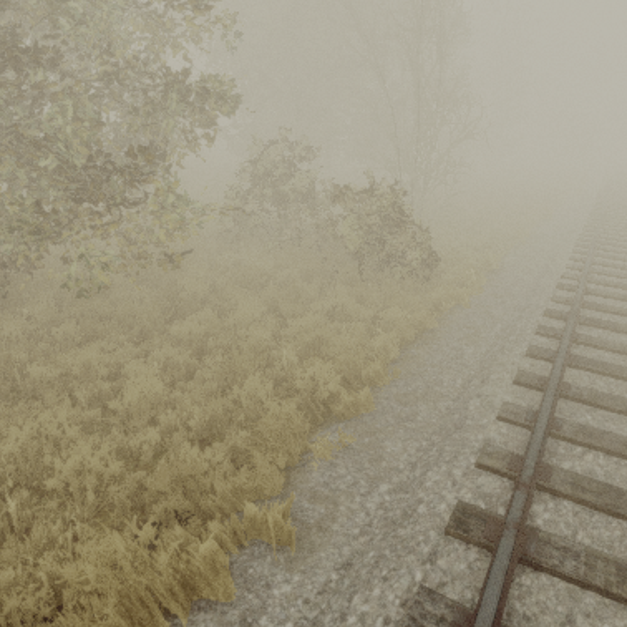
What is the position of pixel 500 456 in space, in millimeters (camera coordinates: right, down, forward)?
(1844, 1380, 5273)

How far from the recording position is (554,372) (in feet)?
21.8

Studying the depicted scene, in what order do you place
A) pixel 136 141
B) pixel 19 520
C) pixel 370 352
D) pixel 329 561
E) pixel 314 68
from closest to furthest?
pixel 329 561 → pixel 19 520 → pixel 370 352 → pixel 136 141 → pixel 314 68

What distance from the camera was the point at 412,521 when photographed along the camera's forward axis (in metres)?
4.55

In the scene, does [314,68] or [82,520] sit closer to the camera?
[82,520]

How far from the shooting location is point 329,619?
12.5 feet

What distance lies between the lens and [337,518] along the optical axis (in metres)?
4.74

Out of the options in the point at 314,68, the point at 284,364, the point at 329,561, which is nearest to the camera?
the point at 329,561

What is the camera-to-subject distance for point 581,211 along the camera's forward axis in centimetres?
2193

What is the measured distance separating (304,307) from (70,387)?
163 inches

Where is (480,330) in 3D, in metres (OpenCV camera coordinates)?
(2.83, 0.26, 8.86)

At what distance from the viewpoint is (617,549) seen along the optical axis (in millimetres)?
4292

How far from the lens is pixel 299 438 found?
235 inches

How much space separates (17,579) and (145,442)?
1991 mm

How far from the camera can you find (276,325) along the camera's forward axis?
9.45 m

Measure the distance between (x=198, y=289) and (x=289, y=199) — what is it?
5205 millimetres

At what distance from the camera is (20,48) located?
24.1ft

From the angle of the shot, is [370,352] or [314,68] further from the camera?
[314,68]

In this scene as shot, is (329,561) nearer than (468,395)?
Yes

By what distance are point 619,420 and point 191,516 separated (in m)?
4.78

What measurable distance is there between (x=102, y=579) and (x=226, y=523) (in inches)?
38.7

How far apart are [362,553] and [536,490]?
1767mm
